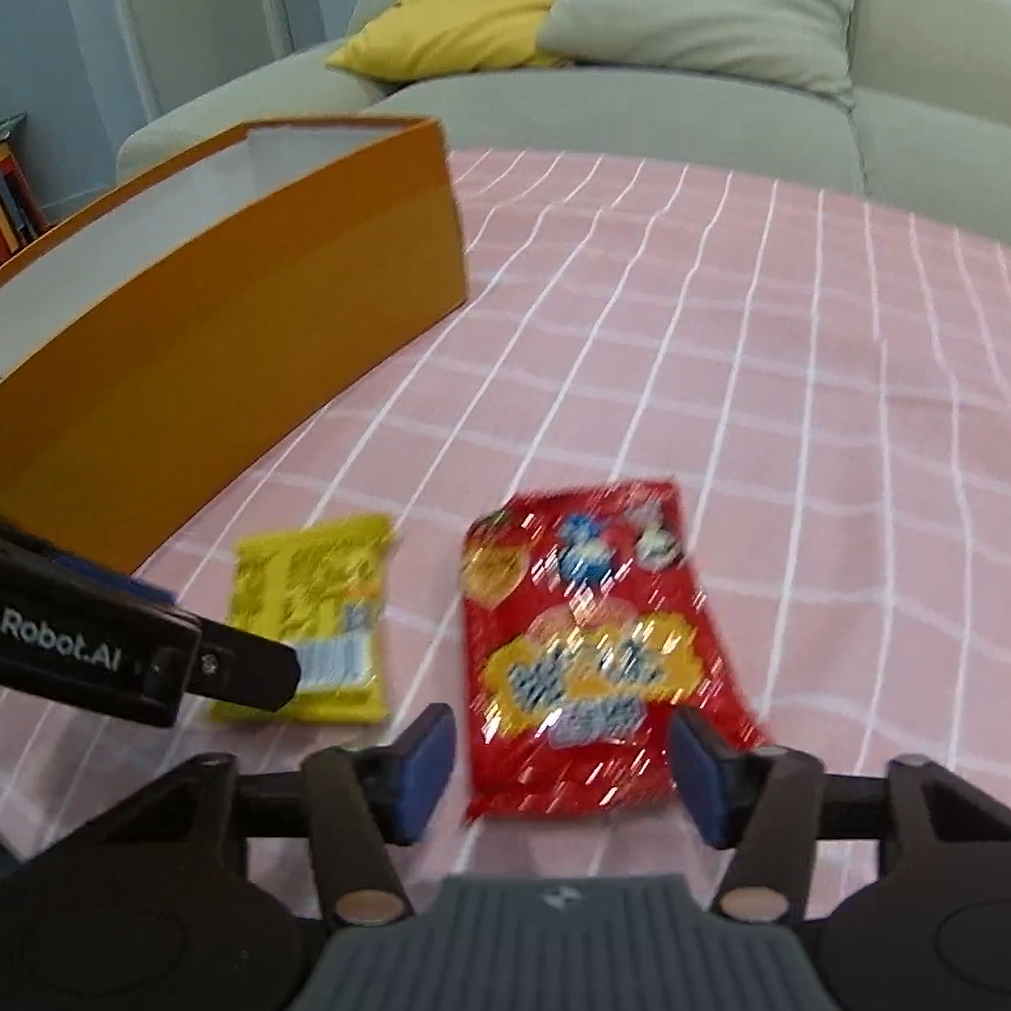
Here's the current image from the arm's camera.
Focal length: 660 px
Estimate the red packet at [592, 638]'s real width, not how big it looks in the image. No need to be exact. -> Probably around 8 cm.
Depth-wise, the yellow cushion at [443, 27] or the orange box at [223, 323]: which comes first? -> Going with the orange box.
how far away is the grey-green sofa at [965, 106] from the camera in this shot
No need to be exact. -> Depth: 75 cm.
